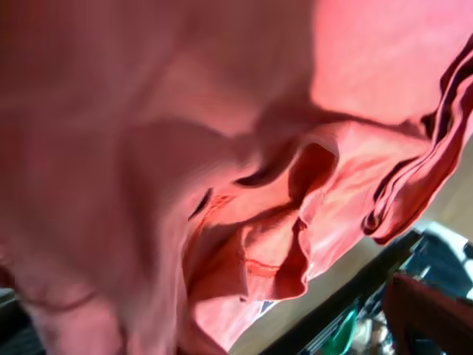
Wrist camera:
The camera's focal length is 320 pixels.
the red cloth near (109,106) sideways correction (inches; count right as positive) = -0.9
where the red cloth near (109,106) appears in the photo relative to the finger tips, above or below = above
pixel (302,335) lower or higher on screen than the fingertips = lower
